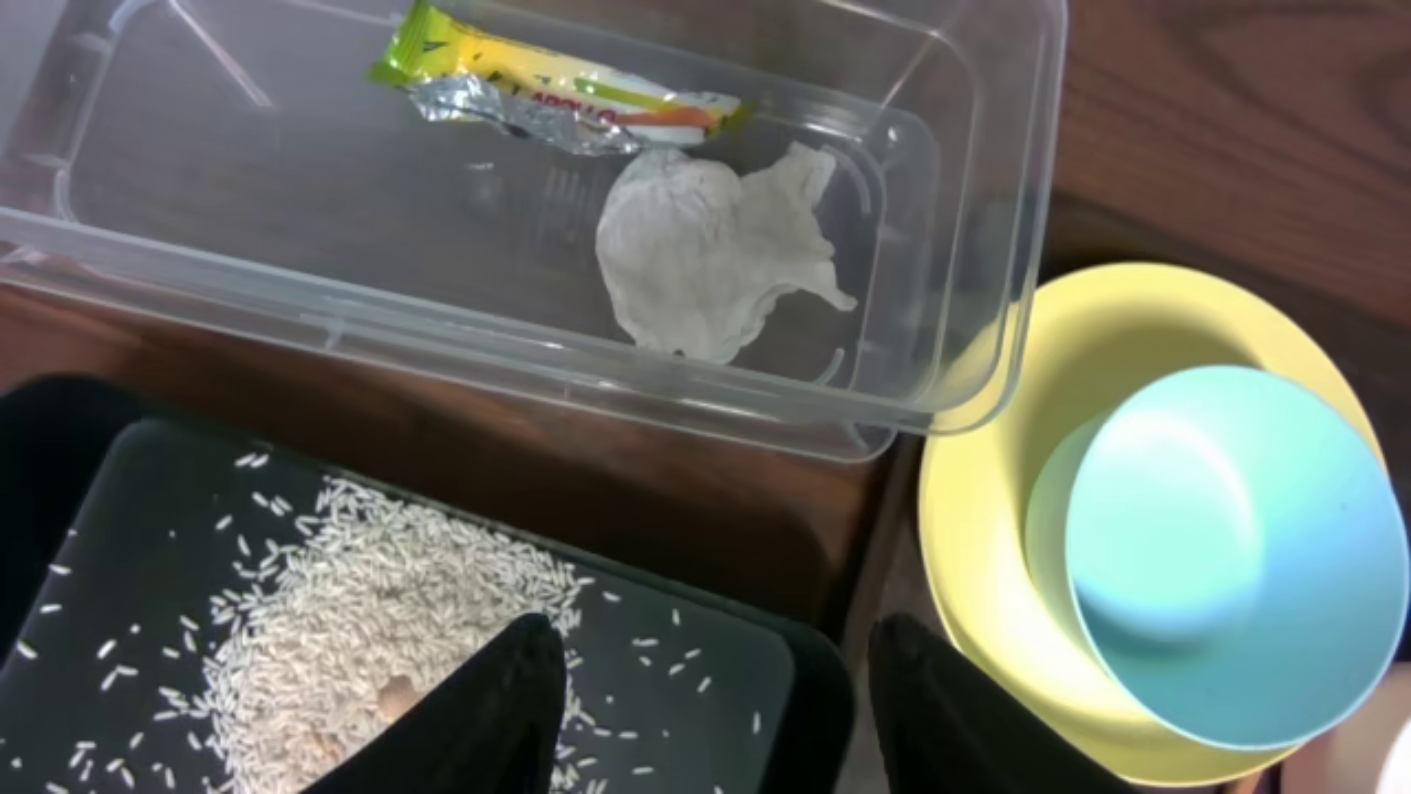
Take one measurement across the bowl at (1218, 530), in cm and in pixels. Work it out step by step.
Real size ~ 11.4 cm
Edges: (1110, 673), (1353, 430)
Apparent size = sqrt((1353 - 1110)**2 + (673 - 430)**2) = 344 px
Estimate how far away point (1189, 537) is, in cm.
27.3
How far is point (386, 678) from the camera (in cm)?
23.9
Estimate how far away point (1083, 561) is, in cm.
26.7
